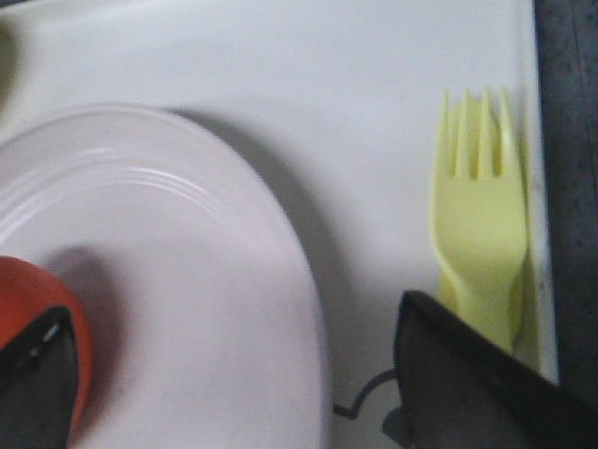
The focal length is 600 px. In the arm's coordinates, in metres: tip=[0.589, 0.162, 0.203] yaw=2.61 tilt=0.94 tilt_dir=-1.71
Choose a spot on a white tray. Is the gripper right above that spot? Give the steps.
White tray: at (314, 42)
Going straight down, the gripper lands at: (363, 393)
Offset right in the image: about -0.001 m
Offset up in the image: about 0.124 m
Image right, in the arm's axes = (cos(yaw), sin(yaw)) = (cos(2.61), sin(2.61)) = (-0.862, 0.507)
Image up, in the arm's axes = (-sin(yaw), cos(yaw)) = (-0.507, -0.862)
Move = offset right * image right + offset up * image up = -0.001 * (-0.862, 0.507) + 0.124 * (-0.507, -0.862) = (-0.062, -0.107) m
Goal = tip + move = (0.589, 0.162) + (-0.062, -0.107) = (0.527, 0.055) m
Distance to move = sqrt((-0.062)^2 + (-0.107)^2) = 0.124 m
Lined up (within 0.02 m)? 0.124 >= 0.02, so no
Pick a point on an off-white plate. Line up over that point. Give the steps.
Off-white plate: at (125, 199)
Going straight down, the gripper lands at: (363, 393)
Offset right in the image: about -0.084 m
Offset up in the image: about 0.078 m
Image right, in the arm's axes = (cos(yaw), sin(yaw)) = (cos(2.61), sin(2.61)) = (-0.862, 0.507)
Image up, in the arm's axes = (-sin(yaw), cos(yaw)) = (-0.507, -0.862)
Move = offset right * image right + offset up * image up = -0.084 * (-0.862, 0.507) + 0.078 * (-0.507, -0.862) = (0.033, -0.110) m
Goal = tip + move = (0.589, 0.162) + (0.033, -0.110) = (0.622, 0.052) m
Distance to move = sqrt(0.033^2 + (-0.110)^2) = 0.115 m
Lined up to begin with (within 0.02 m)? 0.115 >= 0.02, so no
